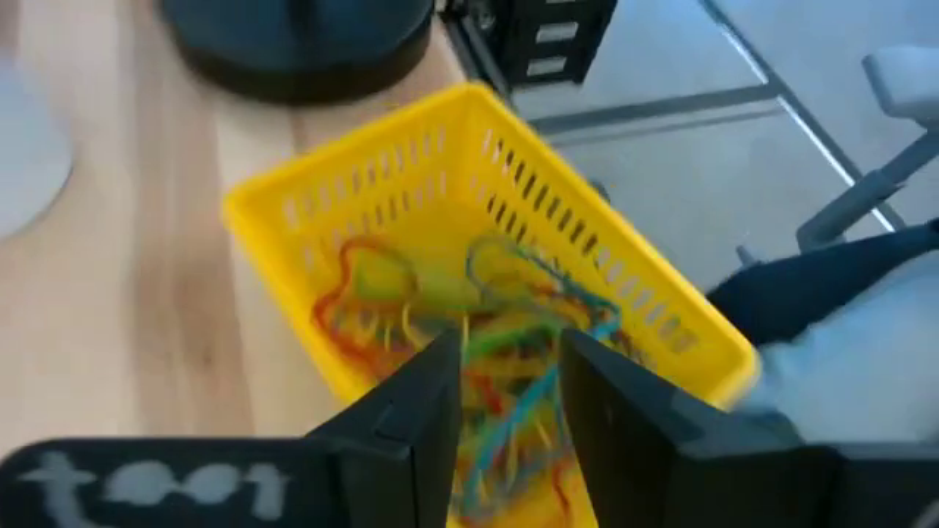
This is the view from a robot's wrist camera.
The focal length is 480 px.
The left-right offset of the yellow bin at (x=589, y=251) with respect to the end effector is 34mm to the right.
For the fingertips to be even with the yellow bin at (x=589, y=251), the arm must advance 79mm.
